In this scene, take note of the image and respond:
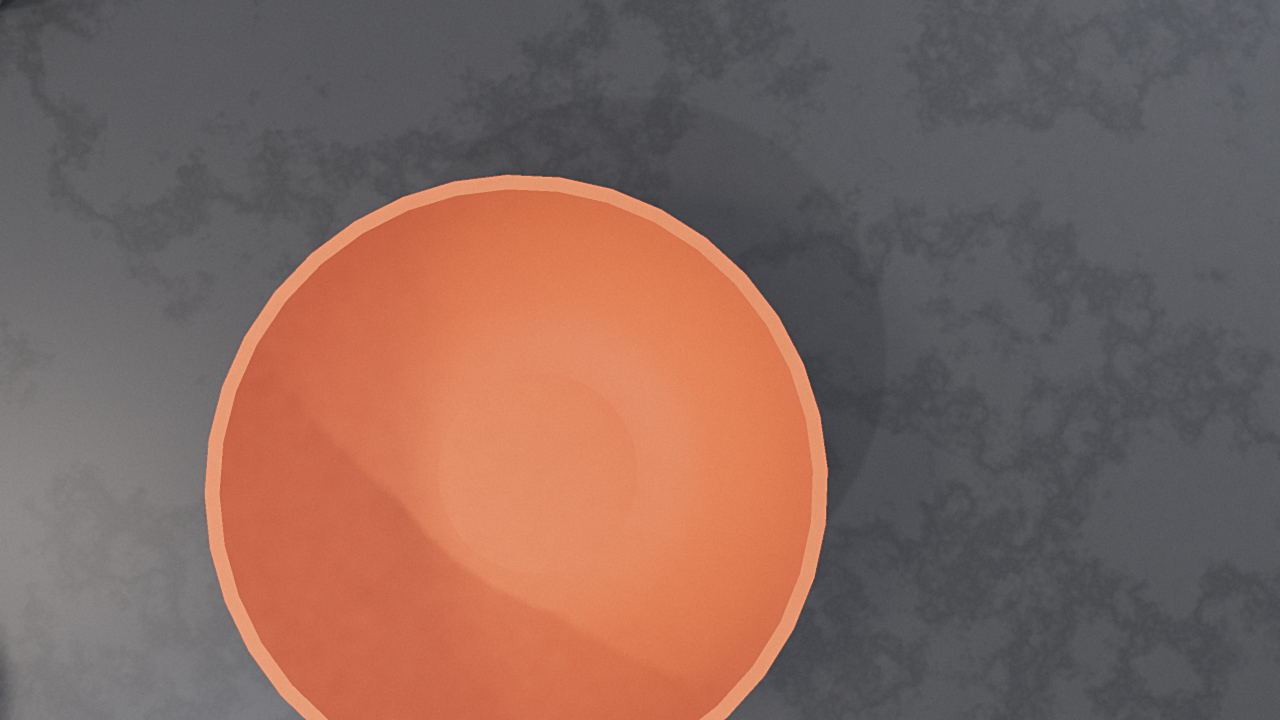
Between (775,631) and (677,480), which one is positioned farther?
(677,480)

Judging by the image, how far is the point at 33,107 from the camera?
0.267 metres

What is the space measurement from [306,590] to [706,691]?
0.091 meters

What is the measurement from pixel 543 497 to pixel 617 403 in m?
0.030

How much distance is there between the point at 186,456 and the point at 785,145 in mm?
172

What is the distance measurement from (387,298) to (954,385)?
14.2cm

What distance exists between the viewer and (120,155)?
0.266 metres

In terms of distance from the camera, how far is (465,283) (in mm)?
246

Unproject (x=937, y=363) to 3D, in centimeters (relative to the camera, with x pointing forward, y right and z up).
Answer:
(26.3, 7.6, -0.1)

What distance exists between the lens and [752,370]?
232 millimetres

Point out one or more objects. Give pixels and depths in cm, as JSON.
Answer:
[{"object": "bowl", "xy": [516, 466], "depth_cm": 25.7}]

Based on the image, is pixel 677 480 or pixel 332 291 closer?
pixel 332 291

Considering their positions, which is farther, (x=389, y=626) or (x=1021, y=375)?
(x=1021, y=375)

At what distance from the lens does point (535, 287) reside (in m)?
0.250

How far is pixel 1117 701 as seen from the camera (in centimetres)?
25.7

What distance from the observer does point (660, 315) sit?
9.66 inches

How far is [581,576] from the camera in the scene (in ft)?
0.835

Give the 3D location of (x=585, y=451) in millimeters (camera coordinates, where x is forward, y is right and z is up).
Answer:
(257, -14, -23)
